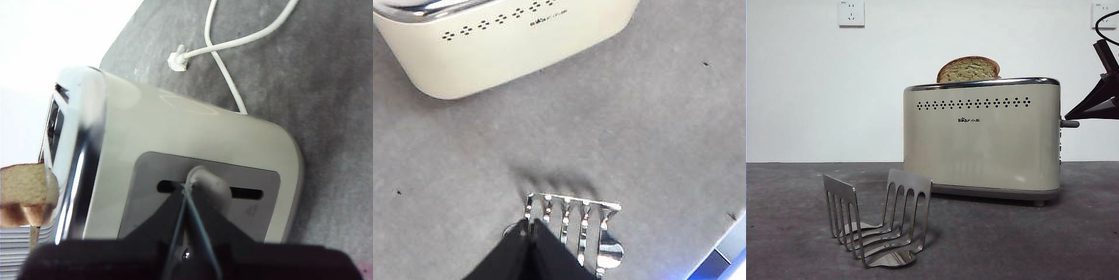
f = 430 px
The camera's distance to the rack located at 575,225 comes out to 43 centimeters.
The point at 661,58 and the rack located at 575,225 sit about 21 centimeters from each other.
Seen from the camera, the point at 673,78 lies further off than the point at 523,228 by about 37 centimeters.
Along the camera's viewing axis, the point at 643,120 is 47 centimeters out.
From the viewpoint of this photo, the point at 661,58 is 49 centimeters away.
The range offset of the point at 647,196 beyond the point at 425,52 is 13 centimeters.
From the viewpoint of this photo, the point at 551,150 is 45 centimeters away.
